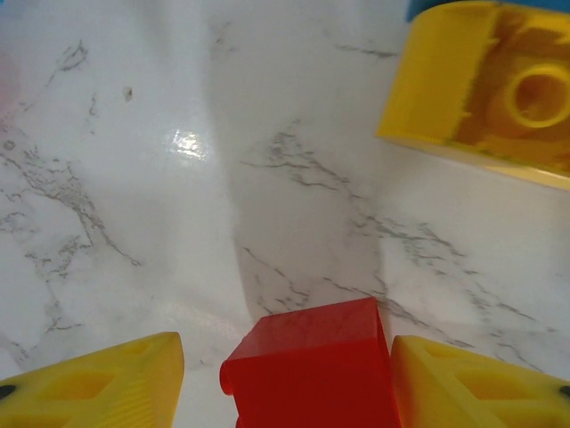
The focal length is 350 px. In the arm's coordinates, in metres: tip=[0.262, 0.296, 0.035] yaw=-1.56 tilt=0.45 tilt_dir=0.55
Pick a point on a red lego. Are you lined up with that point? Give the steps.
Red lego: pixel (312, 357)
Going straight down, the gripper lands at: (287, 352)
Gap right in the picture ≈ 0.008 m
Gap up in the picture ≈ 0.003 m
Picture right, in the arm's axes = (cos(yaw), sin(yaw)) = (cos(-1.56), sin(-1.56)) = (0.011, -1.000)
Picture up, in the arm's axes = (-sin(yaw), cos(yaw)) = (1.000, 0.011)
Move = gap right * picture right + gap up * picture up = 0.008 * (0.011, -1.000) + 0.003 * (1.000, 0.011) = (0.003, -0.008) m
Goal = tip + move = (0.262, 0.296) + (0.003, -0.008) = (0.265, 0.288) m
Distance to move = sqrt(0.003^2 + (-0.008)^2) = 0.009 m
Lined up (within 0.02 m)? 0.009 < 0.02, so yes
